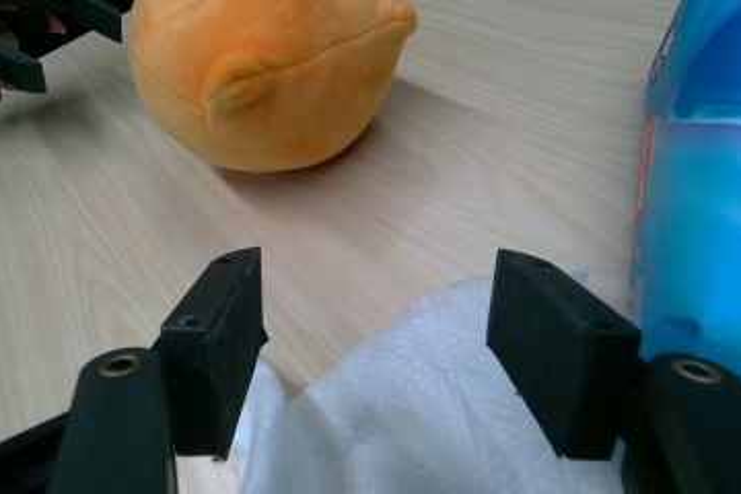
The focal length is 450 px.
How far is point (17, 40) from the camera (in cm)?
34.7
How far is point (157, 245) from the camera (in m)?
0.24
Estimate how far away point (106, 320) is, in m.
0.22
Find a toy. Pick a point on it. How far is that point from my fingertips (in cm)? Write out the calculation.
Where the fingertips would meet: at (368, 273), depth ≈ 11.2 cm
Toy: at (262, 75), depth ≈ 17.8 cm
Ahead = object depth − fingertip depth = 17.8 − 11.2 = 6.6 cm
Right of the fingertips ≈ -3.7 cm
Down from the fingertips ≈ -7.5 cm
Straight-line distance = √(ahead² + right² + down²) = √(6.6² + (-3.7)² + (-7.5)²) = 10.7 cm
